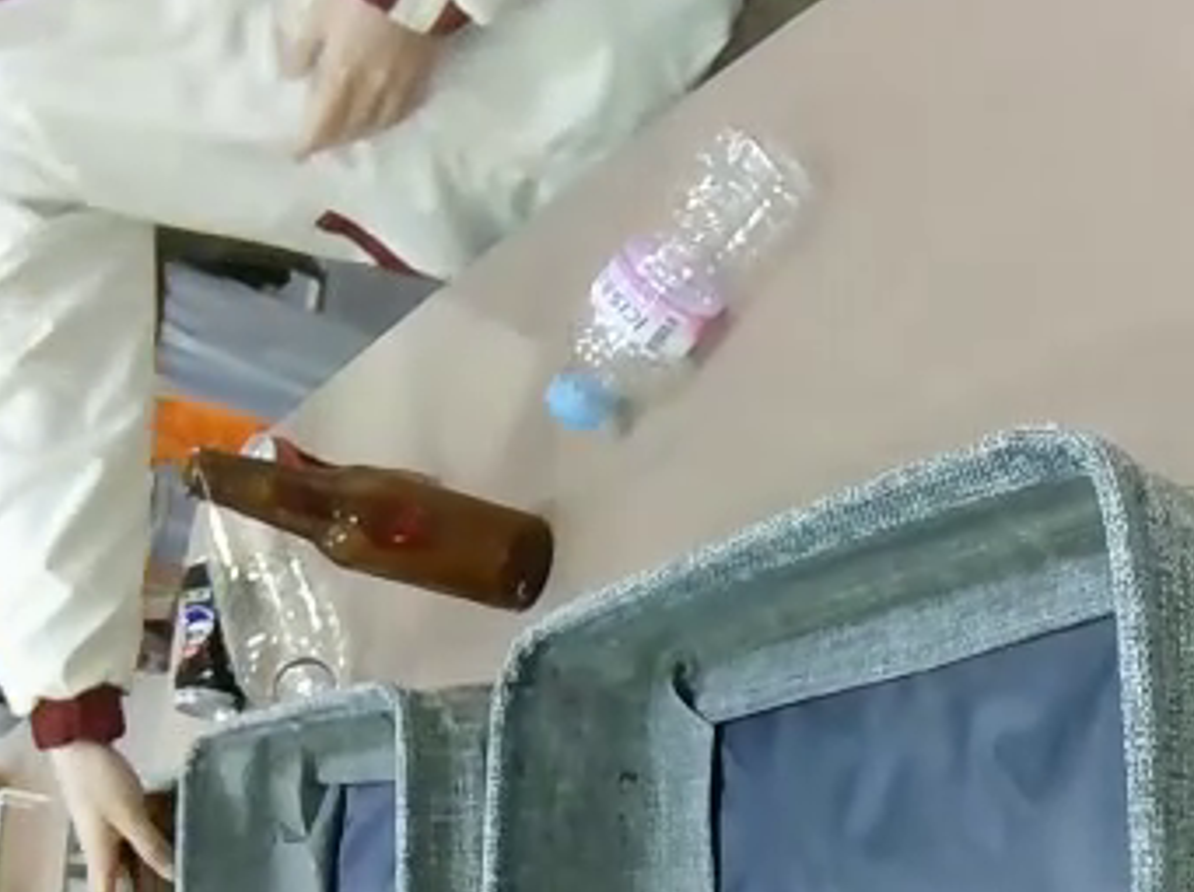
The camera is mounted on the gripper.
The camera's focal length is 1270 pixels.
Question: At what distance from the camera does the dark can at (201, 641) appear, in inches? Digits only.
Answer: 39.7

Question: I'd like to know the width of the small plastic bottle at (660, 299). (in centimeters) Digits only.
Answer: 5.6

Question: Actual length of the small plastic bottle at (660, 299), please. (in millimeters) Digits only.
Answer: 170

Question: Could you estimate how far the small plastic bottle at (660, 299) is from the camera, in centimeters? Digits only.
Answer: 56.2

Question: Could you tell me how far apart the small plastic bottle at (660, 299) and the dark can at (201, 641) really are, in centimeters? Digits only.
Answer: 62.2

